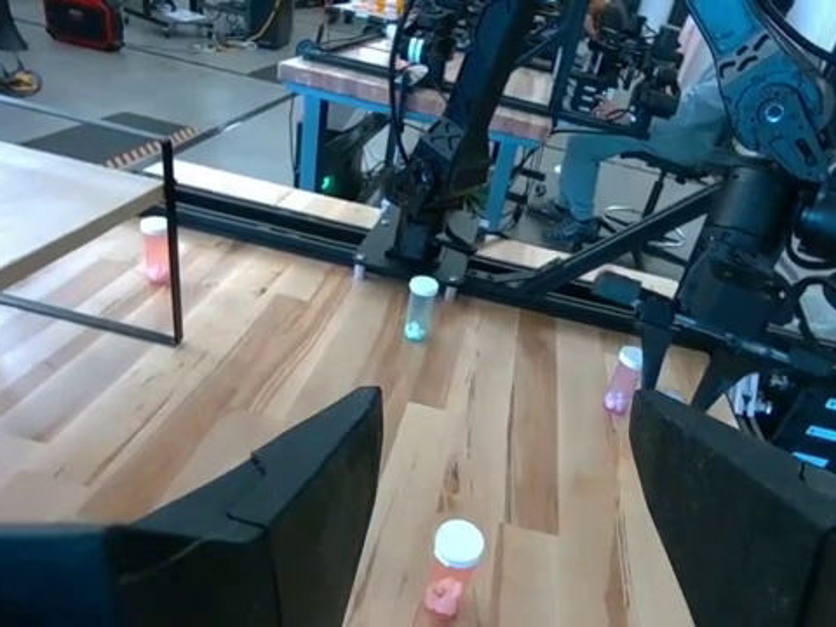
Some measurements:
The arm sets a ruler down so it separates the pink bottle at (627,373) from the cap at (457,546). Which side of the ruler is the pink bottle at (627,373) on in the image, right or left?
Right.
In a horizontally flipped copy of this photo, which side would the pink bottle at (627,373) be on compared with the cap at (457,546), right or left?
Left.
Suppose someone insists the pink bottle at (627,373) is not farther from the camera than the cap at (457,546). Are they wrong or right?
Wrong.
Ranked by vertical place in the image, with rank 1 nearest the top edge, which of the pink bottle at (627,373) or the cap at (457,546) has the lower-numbered rank?
The pink bottle.
